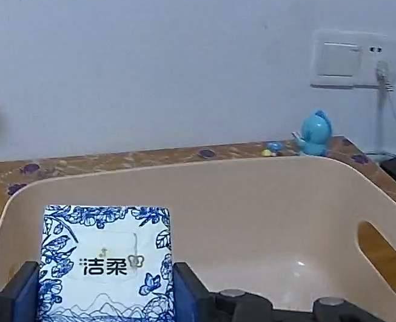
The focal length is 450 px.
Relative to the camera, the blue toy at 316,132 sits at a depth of 25.3 inches.
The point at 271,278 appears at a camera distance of 16.9 inches.
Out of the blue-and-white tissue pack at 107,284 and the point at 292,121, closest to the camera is the blue-and-white tissue pack at 107,284.
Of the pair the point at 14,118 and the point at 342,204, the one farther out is the point at 14,118.
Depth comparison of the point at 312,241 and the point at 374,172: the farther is the point at 374,172.
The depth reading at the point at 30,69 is 21.9 inches.
